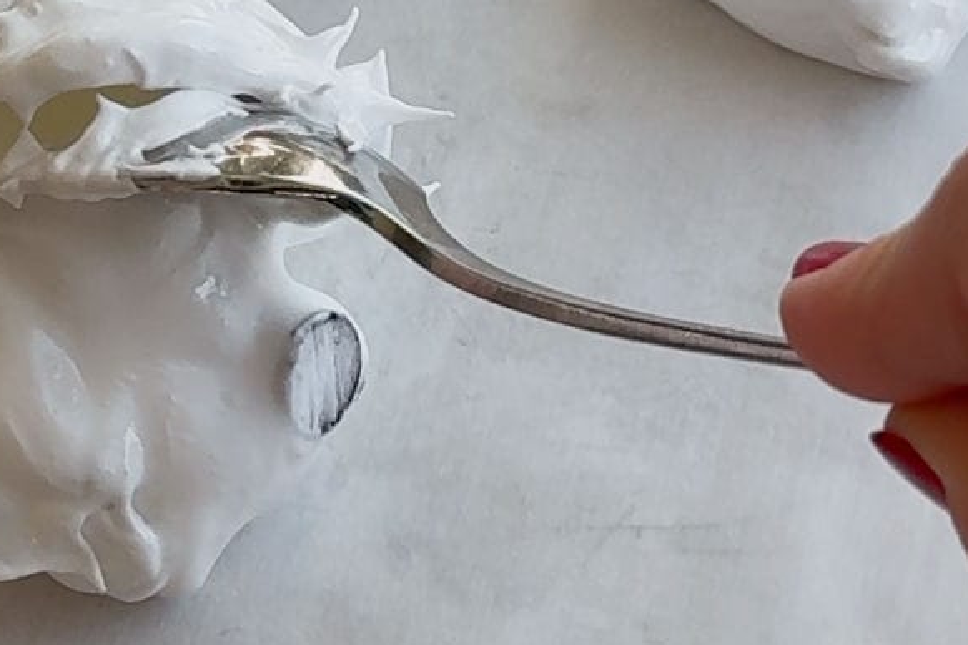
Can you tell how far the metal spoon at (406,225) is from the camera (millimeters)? The camera is 363 mm from the metal spoon at (406,225).
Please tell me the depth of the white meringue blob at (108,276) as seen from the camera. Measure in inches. Close to 15.0 in.
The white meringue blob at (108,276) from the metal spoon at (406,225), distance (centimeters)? The distance is about 3.7 cm.
